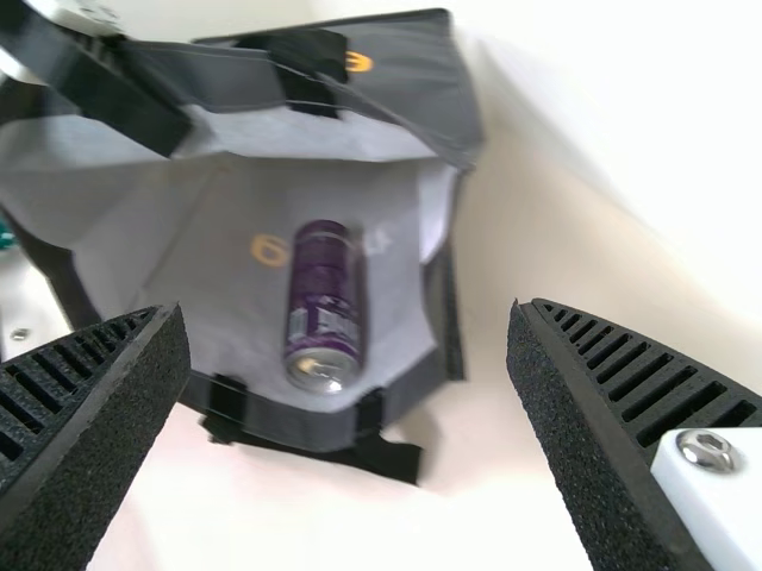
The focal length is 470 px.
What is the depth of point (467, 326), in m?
0.418
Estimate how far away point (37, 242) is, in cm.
24.1
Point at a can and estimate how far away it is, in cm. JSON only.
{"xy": [322, 353], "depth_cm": 33.8}
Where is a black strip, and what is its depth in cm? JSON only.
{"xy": [77, 64], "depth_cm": 20.0}
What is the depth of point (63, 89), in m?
0.203
